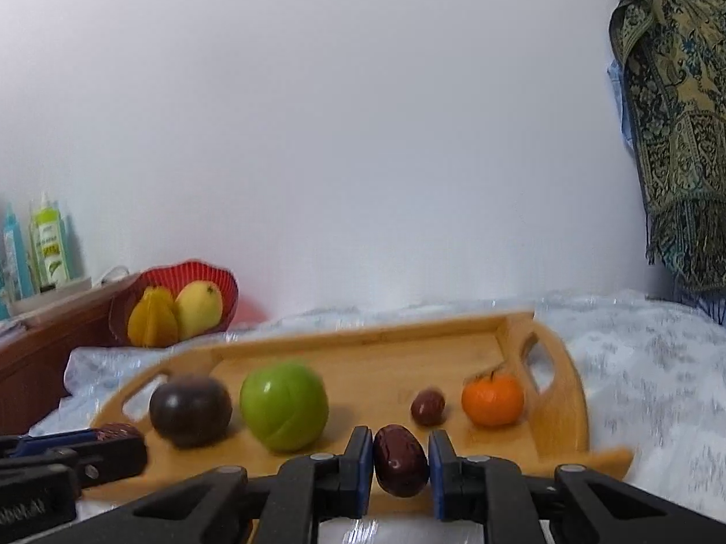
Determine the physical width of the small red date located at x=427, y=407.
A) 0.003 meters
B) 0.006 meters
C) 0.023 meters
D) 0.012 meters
C) 0.023 meters
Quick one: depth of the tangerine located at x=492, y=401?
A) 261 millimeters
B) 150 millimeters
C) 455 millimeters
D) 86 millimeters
A) 261 millimeters
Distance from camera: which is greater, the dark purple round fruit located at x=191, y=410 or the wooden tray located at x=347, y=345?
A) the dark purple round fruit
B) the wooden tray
B) the wooden tray
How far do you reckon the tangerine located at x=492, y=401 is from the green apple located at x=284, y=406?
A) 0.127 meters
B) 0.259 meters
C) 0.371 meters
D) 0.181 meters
A) 0.127 meters
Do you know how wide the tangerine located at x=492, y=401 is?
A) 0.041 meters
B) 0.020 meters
A) 0.041 meters
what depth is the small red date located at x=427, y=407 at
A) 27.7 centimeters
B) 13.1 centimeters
A) 27.7 centimeters
